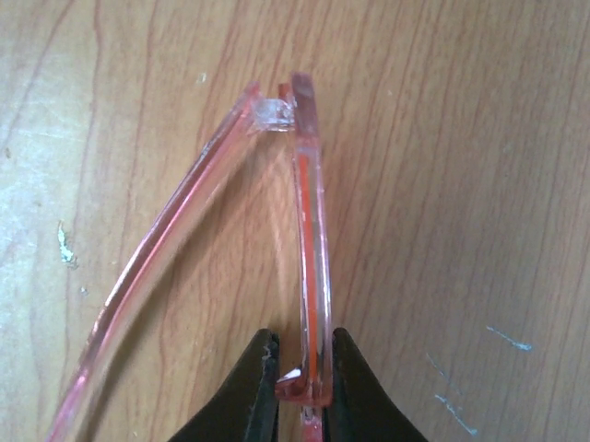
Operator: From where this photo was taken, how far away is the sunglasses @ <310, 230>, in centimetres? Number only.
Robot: 10.2
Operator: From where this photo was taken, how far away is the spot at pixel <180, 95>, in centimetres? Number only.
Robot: 9.5
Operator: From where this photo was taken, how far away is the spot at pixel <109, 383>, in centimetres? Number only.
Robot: 9.2
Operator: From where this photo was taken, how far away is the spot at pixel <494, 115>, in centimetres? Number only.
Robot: 11.5
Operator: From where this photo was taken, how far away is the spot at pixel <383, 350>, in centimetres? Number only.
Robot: 10.8
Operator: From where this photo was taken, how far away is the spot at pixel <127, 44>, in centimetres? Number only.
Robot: 9.2
